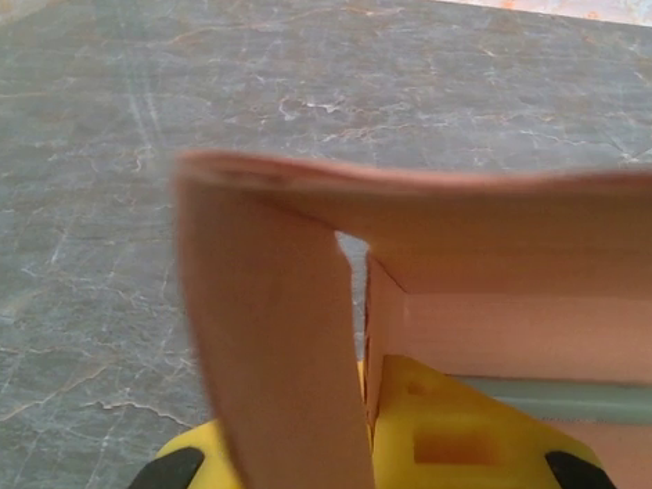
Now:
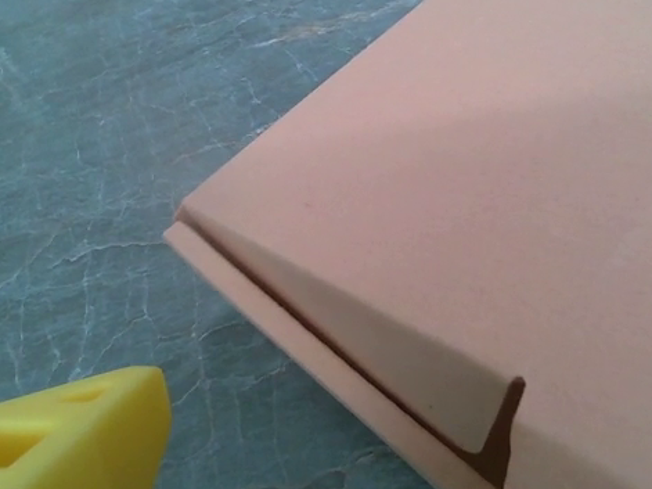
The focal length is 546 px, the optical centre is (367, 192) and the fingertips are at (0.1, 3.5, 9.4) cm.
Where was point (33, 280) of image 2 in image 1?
[60, 413]
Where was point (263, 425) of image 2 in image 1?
out of view
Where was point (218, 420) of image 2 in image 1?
out of view
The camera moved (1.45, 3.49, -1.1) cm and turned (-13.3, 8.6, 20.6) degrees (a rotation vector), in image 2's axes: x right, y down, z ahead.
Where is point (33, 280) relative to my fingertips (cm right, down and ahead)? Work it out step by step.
In image 1: (60, 413)
Lens distortion: small
Without the rotation = (60, 413) rotated by (13.3, -8.6, -20.6) degrees = (56, 396)
Disparity in y = 396 - 280 = 116 px
Pixels from centre = 396 - 192 = 204 px
Depth = (focal length · move down - pixels from centre · move ahead) / disparity = (546 · 3.49 - 204 · (-1.1)) / 116 = (1905.54 - (-224.4)) / 116 = 2129.94 / 116 = 18.4 cm
Right of the camera = (x - centre x) · depth / focal length = (33 - 367) · 18.4 / 546 = -11.3 cm
Down from the camera = (y - centre y) · depth / focal length = (280 - 192) · 18.4 / 546 = 3.0 cm
Offset = (right, down, depth) - fingertips = (-11.3, 3.0, 18.4) - (0.1, 3.5, 9.4) = (-11.4, -0.5, 9.0) cm
Between the fingers? no
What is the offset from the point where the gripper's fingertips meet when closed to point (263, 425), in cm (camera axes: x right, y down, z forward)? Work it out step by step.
In image 1: out of view, so can't triangulate
Estimated depth ≈ 14.0 cm
Right of the camera = (x - centre x) · depth / focal length = (263 - 367) · 14.0 / 546 = -2.7 cm
Down from the camera = (y - centre y) · depth / focal length = (425 - 192) · 14.0 / 546 = 6.0 cm
Offset = (right, down, depth) - fingertips = (-2.7, 6.0, 14.0) - (0.1, 3.5, 9.4) = (-2.8, 2.5, 4.6) cm
Between the fingers? no
